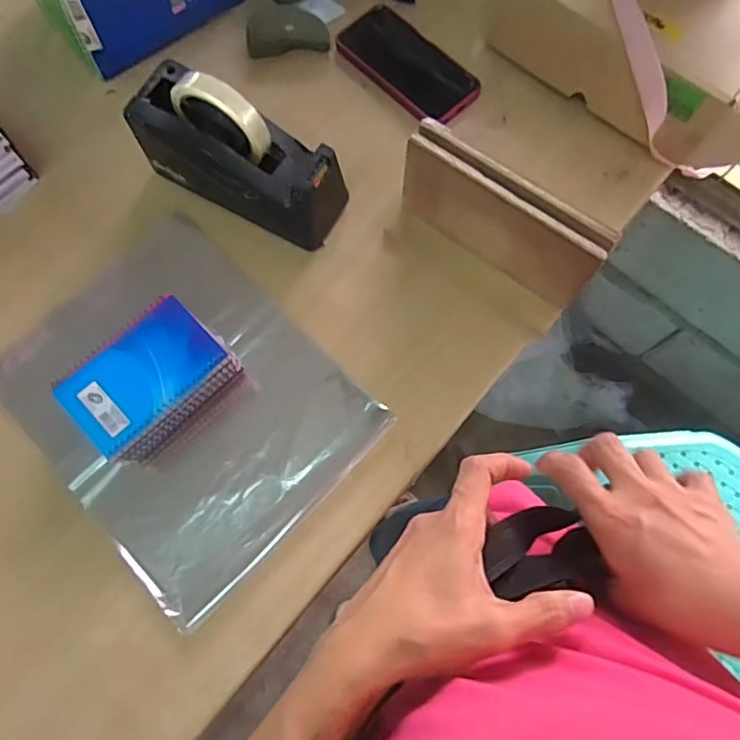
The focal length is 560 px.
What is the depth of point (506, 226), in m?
0.492
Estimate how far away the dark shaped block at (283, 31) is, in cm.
65.6
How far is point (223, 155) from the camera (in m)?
0.514
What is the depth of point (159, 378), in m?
0.474
